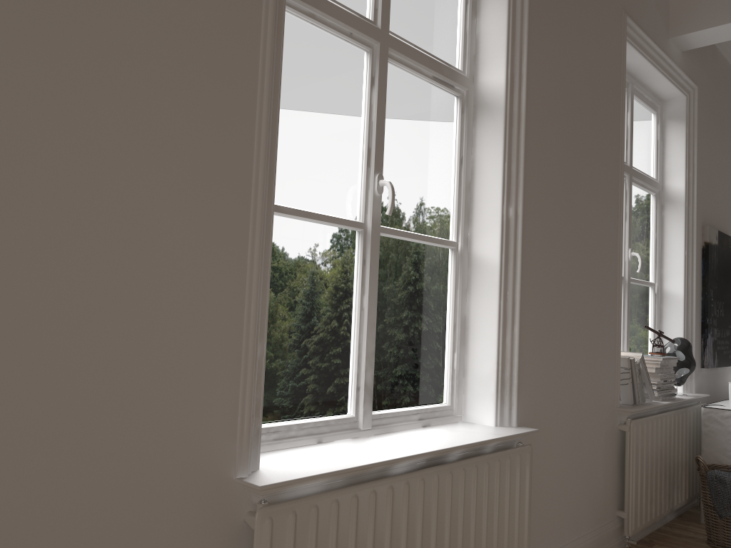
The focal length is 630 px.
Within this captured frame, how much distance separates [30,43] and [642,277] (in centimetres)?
359

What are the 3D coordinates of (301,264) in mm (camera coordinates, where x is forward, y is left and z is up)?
(1837, 185, 28)

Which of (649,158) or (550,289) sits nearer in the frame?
(550,289)

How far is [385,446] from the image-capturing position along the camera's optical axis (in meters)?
1.83

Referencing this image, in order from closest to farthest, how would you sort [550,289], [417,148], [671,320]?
[417,148] < [550,289] < [671,320]

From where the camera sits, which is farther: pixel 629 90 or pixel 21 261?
pixel 629 90

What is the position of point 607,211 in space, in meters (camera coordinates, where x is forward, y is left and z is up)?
(2.95, -1.13, 0.29)

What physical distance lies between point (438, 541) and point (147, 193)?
127 centimetres

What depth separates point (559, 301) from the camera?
8.47ft

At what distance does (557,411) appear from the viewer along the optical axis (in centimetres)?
255

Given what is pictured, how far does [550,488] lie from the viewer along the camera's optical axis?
2.50 metres

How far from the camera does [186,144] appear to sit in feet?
4.36

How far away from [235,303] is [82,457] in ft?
1.43

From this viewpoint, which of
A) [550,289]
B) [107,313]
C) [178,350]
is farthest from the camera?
[550,289]

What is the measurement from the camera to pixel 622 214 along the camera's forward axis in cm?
306

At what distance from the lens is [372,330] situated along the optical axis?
2008 mm

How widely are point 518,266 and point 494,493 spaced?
80 cm

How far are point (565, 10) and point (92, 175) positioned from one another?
2197 mm

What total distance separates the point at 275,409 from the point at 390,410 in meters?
0.48

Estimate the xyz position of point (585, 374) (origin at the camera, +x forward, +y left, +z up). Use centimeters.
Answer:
(276, -96, -44)

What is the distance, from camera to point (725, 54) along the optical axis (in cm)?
453

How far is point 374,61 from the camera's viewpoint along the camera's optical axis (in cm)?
205
